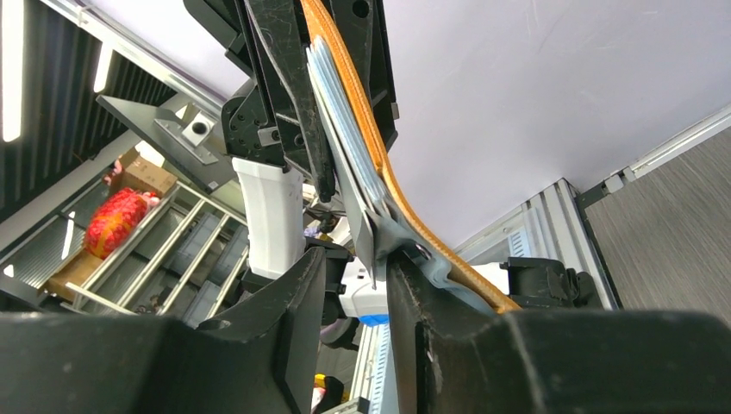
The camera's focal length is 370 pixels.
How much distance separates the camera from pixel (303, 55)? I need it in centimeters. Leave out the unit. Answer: 15.1
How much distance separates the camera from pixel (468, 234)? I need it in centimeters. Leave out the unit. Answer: 79.8
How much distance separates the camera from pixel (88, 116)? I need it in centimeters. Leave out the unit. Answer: 349.2
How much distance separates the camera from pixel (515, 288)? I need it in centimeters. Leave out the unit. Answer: 40.9
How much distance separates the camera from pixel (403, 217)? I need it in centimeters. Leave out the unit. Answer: 10.7
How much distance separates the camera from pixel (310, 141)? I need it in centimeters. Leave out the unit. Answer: 13.5
